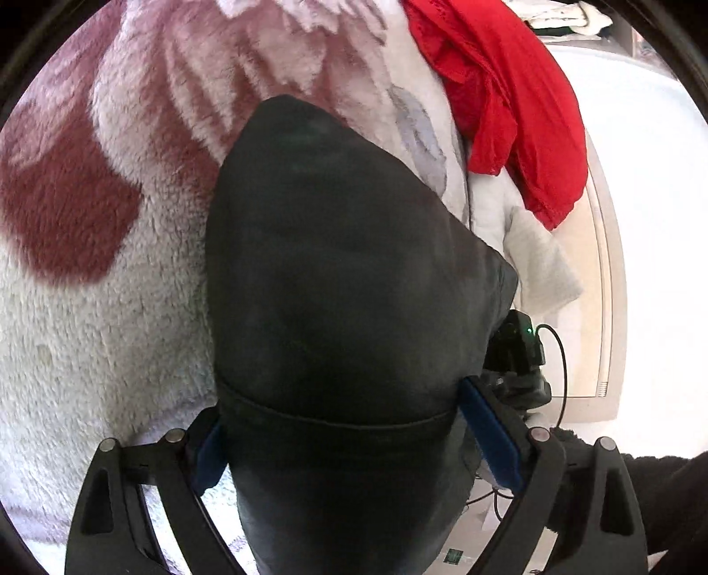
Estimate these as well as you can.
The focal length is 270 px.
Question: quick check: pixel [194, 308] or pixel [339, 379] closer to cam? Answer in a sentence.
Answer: Between pixel [339, 379] and pixel [194, 308], the nearer to the camera turns out to be pixel [339, 379].

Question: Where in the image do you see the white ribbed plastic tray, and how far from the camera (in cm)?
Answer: I can't answer that: there isn't a white ribbed plastic tray in the photo.

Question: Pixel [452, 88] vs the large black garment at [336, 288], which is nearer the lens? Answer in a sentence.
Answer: The nearer to the camera, of pixel [452, 88] and the large black garment at [336, 288], is the large black garment at [336, 288].

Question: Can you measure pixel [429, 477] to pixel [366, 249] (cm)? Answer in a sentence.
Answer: The actual distance between pixel [429, 477] and pixel [366, 249] is close to 8.8 cm.

